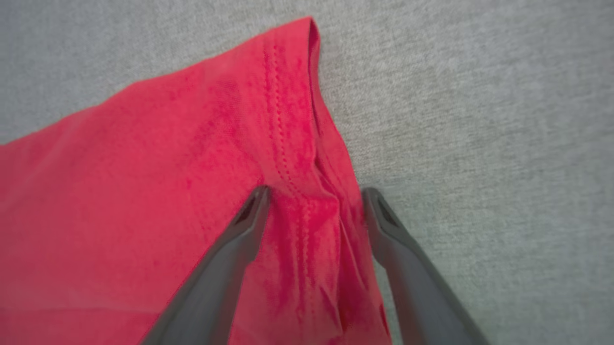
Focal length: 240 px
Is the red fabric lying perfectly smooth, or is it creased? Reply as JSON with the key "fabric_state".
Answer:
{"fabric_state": "creased"}
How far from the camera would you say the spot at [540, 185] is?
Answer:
8.0 cm
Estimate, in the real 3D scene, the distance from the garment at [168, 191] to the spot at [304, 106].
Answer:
8.1 cm
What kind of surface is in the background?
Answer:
A plain grey surface
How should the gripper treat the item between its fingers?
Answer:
Pinch the stitched edge gently and move slowly so the fabric doesn't slip or snag.
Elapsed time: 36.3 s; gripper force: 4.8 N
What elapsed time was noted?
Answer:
36.3 s
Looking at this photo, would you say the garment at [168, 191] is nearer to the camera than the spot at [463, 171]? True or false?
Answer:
false
